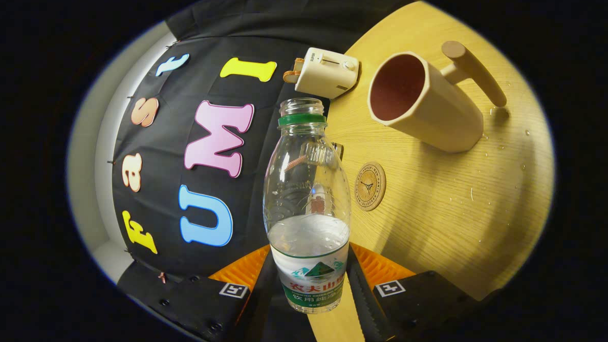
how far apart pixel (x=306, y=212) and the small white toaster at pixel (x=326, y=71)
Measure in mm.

437 mm

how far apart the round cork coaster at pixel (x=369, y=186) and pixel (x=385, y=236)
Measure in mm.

117 mm

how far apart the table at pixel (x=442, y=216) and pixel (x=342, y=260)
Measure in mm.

146 mm

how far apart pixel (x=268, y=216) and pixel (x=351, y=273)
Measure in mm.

75 mm

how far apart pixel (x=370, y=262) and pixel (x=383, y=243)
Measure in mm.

162 mm

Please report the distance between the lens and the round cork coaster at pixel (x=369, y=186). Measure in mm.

304 mm

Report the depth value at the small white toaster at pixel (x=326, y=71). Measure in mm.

373 mm

